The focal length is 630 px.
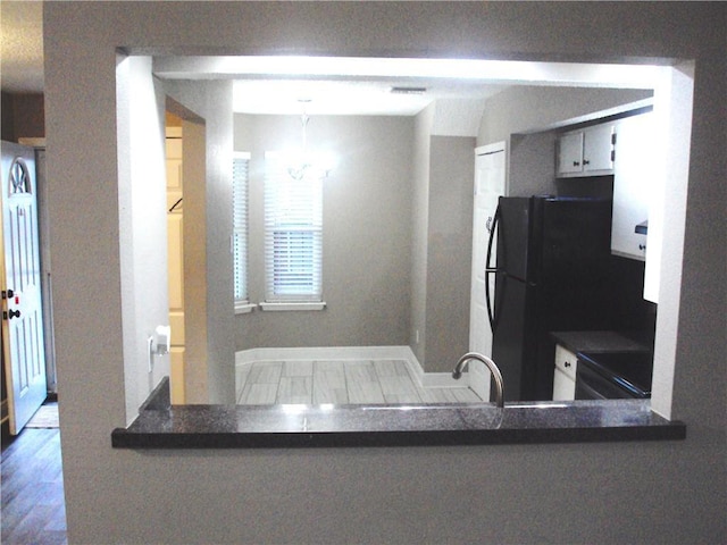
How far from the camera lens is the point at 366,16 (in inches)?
65.1

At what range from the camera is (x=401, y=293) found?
248 inches

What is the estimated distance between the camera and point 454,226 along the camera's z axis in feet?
17.7

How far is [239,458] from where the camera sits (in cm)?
176

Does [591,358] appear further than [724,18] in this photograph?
Yes

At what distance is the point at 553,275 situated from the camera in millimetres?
3682

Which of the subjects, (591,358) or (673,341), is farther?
(591,358)

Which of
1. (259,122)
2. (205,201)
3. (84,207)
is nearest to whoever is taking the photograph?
(84,207)

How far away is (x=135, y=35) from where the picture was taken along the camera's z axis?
5.36 ft

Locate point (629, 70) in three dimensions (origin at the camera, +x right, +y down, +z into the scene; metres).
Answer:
(0.91, -0.69, 2.14)

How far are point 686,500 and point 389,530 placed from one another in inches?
35.2

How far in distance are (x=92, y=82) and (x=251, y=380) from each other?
170 inches

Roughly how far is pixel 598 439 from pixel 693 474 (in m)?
0.33

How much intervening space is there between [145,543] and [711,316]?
1745mm

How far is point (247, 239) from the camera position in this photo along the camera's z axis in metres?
6.04

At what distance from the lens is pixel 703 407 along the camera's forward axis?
185 centimetres

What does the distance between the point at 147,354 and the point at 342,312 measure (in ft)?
14.3

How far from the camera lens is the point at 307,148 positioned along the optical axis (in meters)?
6.05

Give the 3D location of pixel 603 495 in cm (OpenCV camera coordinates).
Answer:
(70, 65, 184)

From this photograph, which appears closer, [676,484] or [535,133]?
[676,484]

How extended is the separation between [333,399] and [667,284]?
374cm

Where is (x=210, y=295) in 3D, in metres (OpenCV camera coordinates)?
(-0.72, 0.11, 2.96)

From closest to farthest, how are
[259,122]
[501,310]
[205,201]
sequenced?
1. [205,201]
2. [501,310]
3. [259,122]
